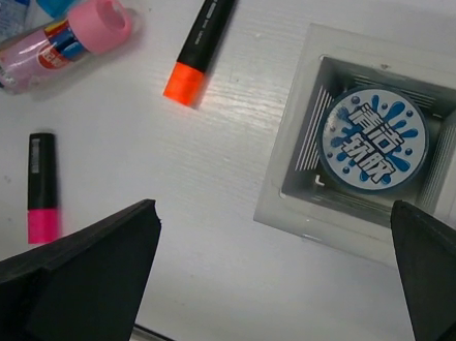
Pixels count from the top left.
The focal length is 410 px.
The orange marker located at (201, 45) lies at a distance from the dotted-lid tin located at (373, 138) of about 185 mm.
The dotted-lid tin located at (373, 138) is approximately 62 mm in width.
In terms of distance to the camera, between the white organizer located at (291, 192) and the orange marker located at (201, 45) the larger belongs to the orange marker.
